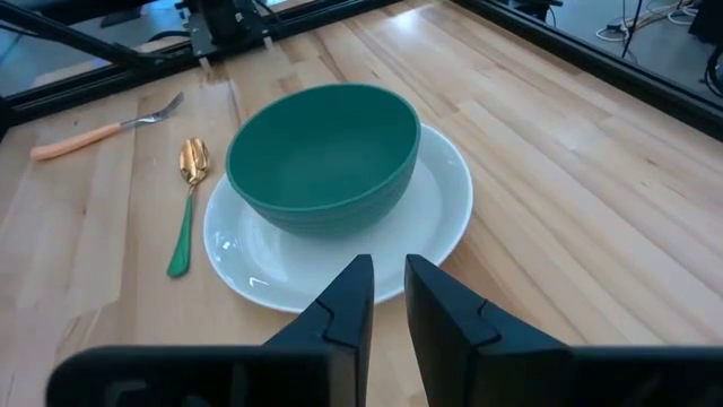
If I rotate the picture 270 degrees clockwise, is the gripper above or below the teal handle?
above
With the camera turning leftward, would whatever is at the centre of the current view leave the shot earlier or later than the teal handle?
earlier
